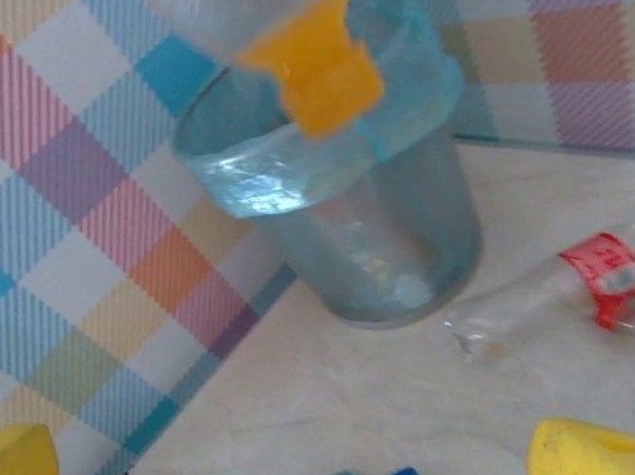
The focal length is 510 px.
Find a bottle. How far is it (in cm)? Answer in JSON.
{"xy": [595, 277], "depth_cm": 42.9}
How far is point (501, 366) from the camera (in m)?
0.475
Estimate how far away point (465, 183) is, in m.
0.522
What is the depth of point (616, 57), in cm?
51.5
